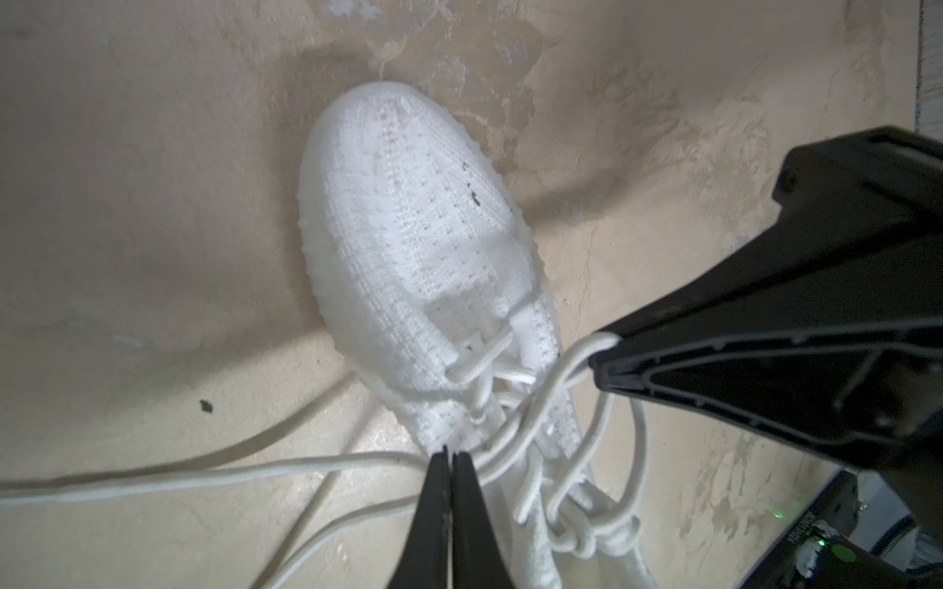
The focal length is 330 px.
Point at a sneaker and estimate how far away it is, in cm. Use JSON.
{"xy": [427, 268], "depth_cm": 12.1}
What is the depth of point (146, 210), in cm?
11.0
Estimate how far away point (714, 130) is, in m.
0.217
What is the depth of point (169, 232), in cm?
11.3
